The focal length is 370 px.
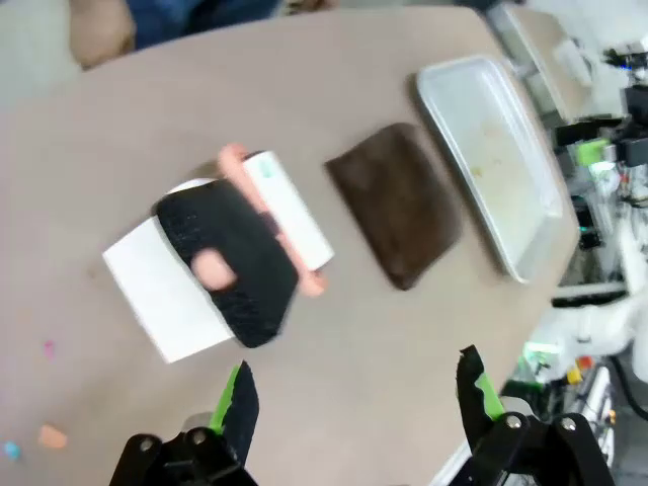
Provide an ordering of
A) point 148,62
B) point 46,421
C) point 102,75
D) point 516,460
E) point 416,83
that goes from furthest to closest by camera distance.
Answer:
1. point 416,83
2. point 148,62
3. point 102,75
4. point 46,421
5. point 516,460

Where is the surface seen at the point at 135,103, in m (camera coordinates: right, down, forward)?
(-0.168, -0.129, 0.281)

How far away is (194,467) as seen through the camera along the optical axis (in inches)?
3.19

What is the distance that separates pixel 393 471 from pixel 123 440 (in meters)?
0.295

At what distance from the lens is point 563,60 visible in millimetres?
1609

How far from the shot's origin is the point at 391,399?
0.380m

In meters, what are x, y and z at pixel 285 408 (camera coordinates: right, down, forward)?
(-0.035, 0.147, 0.316)

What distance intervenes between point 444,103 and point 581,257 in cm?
219.8

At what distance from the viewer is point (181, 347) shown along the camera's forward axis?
0.855ft

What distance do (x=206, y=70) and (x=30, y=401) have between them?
33.8 centimetres

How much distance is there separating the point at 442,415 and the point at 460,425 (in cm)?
4.5

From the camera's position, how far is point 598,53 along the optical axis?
217.0 centimetres

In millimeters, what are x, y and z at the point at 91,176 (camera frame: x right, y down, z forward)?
(-190, -59, 256)

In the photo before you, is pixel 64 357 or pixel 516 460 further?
pixel 64 357

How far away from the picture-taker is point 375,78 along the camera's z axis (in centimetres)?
44.6

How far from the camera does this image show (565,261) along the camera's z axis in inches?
26.83

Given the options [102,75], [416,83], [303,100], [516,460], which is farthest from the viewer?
[416,83]

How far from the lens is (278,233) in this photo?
10.82 inches

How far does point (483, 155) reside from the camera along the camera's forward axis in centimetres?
55.0

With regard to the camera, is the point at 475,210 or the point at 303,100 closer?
the point at 303,100

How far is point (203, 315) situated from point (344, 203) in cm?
19.9

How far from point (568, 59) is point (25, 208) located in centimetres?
242.1

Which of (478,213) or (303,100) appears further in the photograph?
(478,213)
